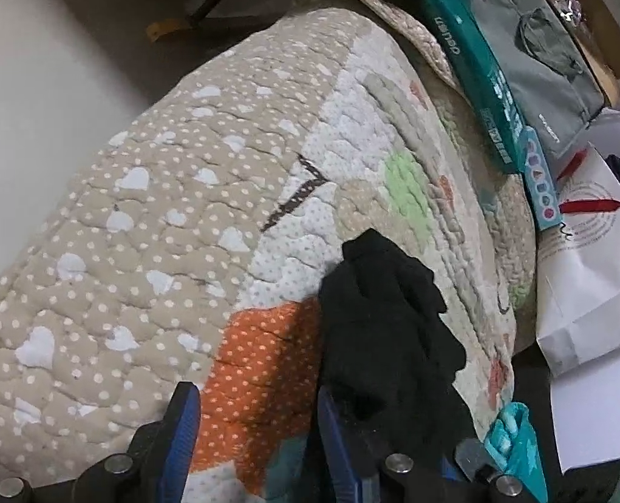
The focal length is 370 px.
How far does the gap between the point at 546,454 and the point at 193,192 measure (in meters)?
0.760

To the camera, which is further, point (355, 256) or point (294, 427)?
point (355, 256)

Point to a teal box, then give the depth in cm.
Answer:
(480, 73), 46.8 cm

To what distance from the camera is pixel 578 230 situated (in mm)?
640

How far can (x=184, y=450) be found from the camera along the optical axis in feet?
0.299

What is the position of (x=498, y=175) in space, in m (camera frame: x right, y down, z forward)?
(0.335, -0.140, 0.593)

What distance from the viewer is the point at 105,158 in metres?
0.173

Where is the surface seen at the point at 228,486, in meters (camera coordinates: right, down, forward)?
(-0.031, 0.096, 0.129)

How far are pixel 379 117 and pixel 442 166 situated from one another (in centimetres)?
14.7

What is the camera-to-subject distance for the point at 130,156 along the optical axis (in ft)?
0.576

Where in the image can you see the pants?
[390,334]

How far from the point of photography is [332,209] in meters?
0.224

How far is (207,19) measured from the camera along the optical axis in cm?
57.6

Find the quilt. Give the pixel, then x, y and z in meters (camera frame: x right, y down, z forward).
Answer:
(153, 224), at (-0.070, -0.013, 0.158)

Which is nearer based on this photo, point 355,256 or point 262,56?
point 355,256

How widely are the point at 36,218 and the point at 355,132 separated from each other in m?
0.376

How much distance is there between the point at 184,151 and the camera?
18.6cm

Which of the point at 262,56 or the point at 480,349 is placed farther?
the point at 480,349

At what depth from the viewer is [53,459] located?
9.4 centimetres

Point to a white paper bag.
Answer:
(590, 273)

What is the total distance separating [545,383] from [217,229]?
0.790 m

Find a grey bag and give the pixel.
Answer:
(541, 55)
